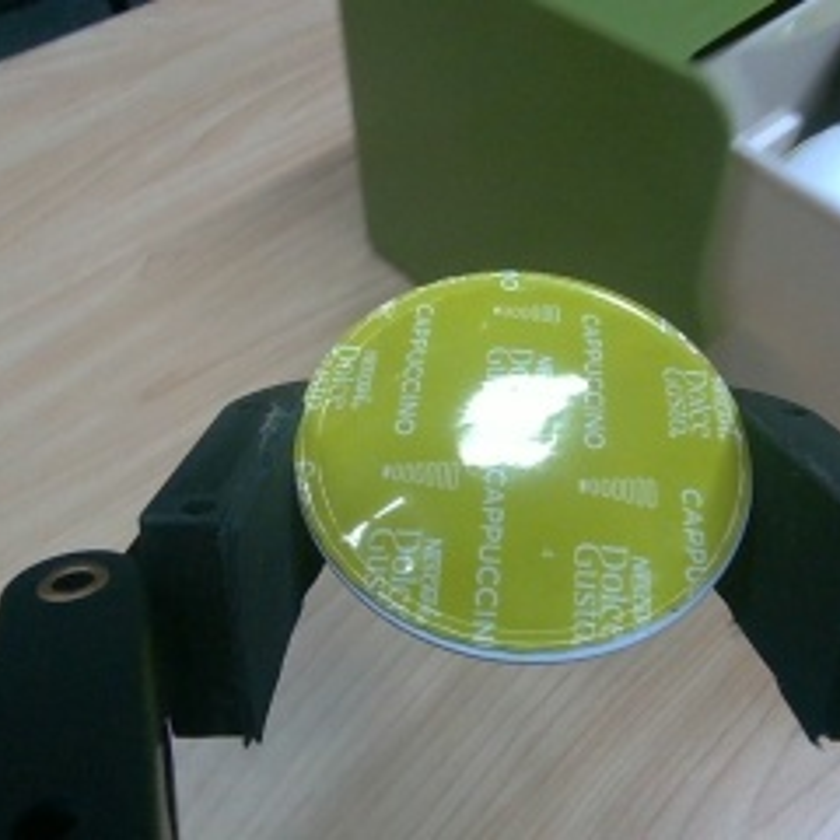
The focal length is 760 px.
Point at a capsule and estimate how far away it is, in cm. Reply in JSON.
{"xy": [523, 460], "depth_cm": 9.2}
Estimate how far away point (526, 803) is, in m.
0.194
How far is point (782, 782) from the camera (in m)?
0.196
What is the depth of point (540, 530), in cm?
8.7
